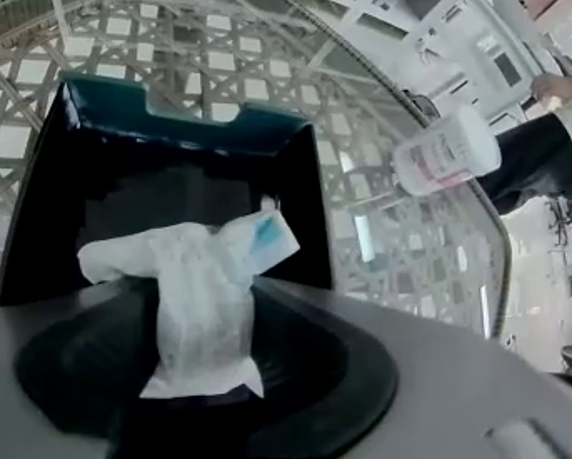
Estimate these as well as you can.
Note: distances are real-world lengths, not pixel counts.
<question>How far does the spot at pixel <436, 176> sit from the spot at pixel <160, 2>? Tell me briefly.</question>
<answer>I'd say 29.3 cm.</answer>
<question>How far away from the viewer does the spot at pixel <67, 2> sit? Tell me briefly.</question>
<answer>10.1 cm from the camera.</answer>
<question>Compute the depth of the spot at pixel <257, 65> in camera coordinates. Tell me briefly.</question>
<answer>About 19.0 cm.</answer>
<question>Which one is closer to the lens, the spot at pixel <402, 166> or the spot at pixel <172, 27>, in this image? Tell me briefly.</question>
<answer>The spot at pixel <172, 27> is closer to the camera.</answer>
<question>What is the true 3D distance from the spot at pixel <9, 176> to the spot at pixel <67, 2>? Tell me briefly.</question>
<answer>16.9 cm</answer>
<question>What's the depth of the spot at pixel <160, 2> in this frame? Tell me briefly.</question>
<answer>I'd estimate 14.9 cm.</answer>
